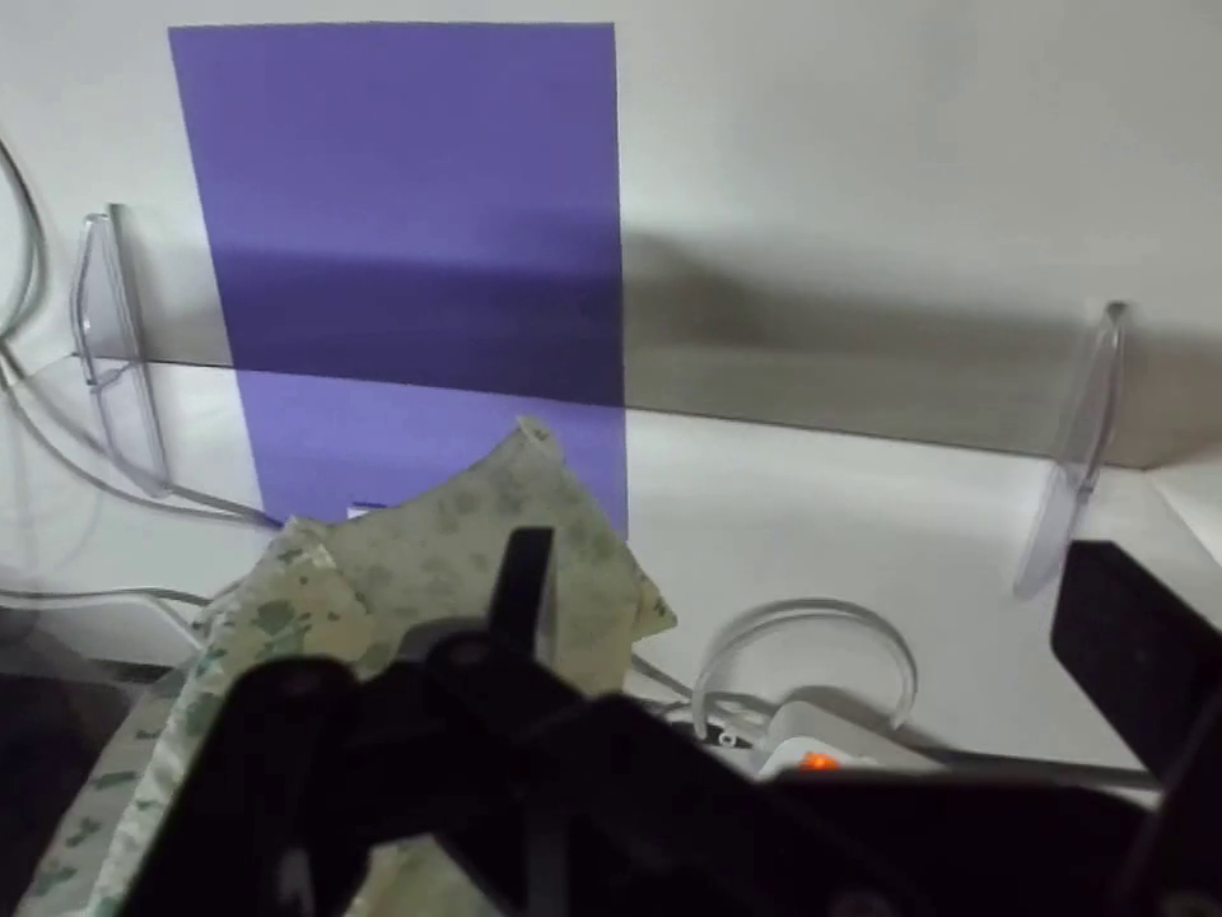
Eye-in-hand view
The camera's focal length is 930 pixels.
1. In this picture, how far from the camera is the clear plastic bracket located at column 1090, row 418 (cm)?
57.2 centimetres
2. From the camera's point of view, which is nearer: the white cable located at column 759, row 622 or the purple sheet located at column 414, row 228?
the purple sheet
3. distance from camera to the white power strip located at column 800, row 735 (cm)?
66.0 centimetres
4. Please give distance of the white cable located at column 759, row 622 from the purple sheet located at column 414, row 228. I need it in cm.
35.3 centimetres
